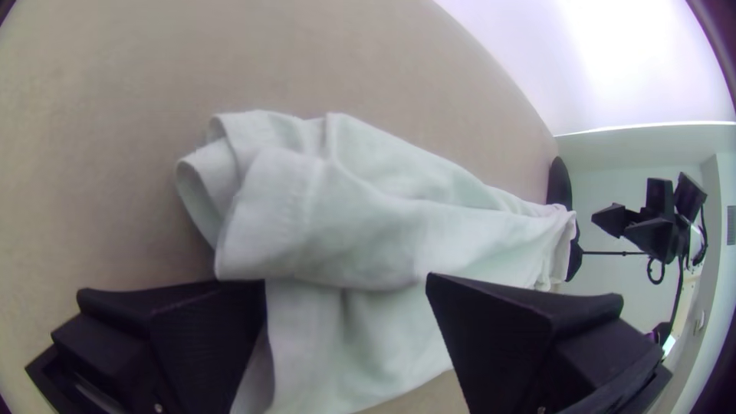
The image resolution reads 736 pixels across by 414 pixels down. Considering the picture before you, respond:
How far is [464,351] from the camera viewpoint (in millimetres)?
73

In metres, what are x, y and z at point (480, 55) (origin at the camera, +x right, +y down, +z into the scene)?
(0.175, -0.209, 0.277)

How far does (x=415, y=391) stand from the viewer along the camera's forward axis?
179mm

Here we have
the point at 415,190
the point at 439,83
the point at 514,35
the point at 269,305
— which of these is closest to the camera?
the point at 269,305

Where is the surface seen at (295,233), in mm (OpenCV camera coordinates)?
(-17, 7, 80)

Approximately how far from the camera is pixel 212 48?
0.10 meters

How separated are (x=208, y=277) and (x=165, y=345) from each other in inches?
2.34

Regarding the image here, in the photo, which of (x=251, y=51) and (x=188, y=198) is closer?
(x=188, y=198)

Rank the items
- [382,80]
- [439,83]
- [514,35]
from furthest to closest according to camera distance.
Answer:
[514,35] → [439,83] → [382,80]

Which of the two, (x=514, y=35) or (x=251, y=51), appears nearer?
(x=251, y=51)

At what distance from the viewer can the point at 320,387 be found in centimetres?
11.5

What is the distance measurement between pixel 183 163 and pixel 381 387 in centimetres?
15.6

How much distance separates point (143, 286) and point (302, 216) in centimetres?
7.4

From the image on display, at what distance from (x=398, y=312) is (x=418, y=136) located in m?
0.12

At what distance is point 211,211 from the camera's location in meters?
0.08

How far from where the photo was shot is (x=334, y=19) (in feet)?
0.45

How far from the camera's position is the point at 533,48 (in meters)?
0.39

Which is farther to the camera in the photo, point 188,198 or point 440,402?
point 440,402

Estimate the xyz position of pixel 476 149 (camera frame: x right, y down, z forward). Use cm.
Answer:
(12.7, -6.2, 23.7)

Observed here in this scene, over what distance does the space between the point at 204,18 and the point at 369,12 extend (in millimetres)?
122

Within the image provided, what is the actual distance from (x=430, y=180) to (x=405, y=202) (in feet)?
0.10

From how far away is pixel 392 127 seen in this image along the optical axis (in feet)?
0.54

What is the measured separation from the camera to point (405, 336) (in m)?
0.15
